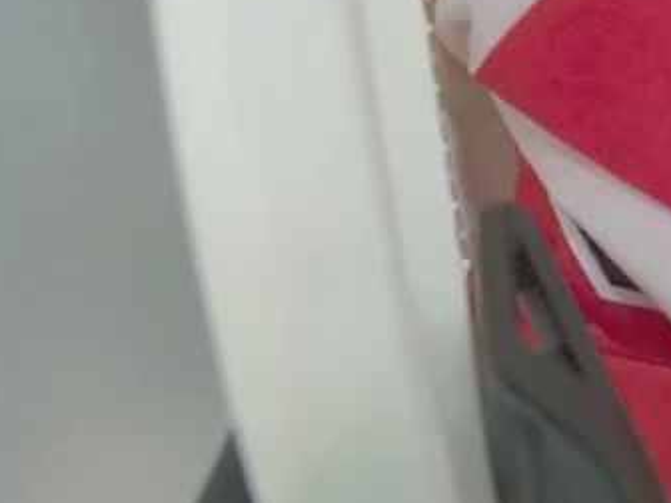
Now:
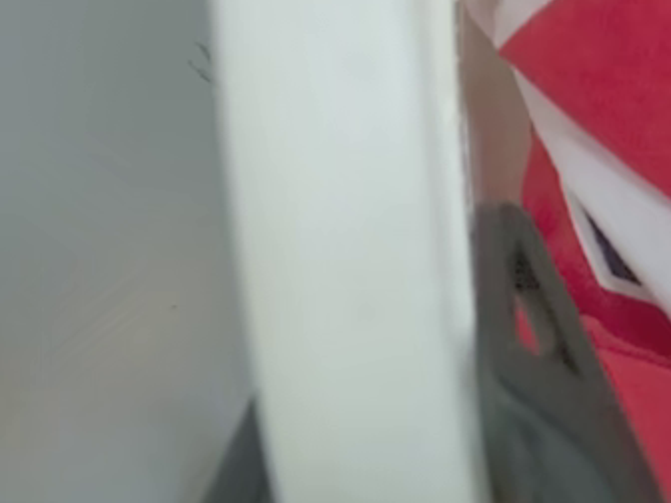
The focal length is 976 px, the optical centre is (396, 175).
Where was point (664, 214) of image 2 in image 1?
moved
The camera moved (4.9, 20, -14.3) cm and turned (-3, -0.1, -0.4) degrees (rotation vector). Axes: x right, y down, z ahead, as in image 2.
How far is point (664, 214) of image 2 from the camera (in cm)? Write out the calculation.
Match in image 1: it moved, so can't triangulate
Depth: about 14.9 cm
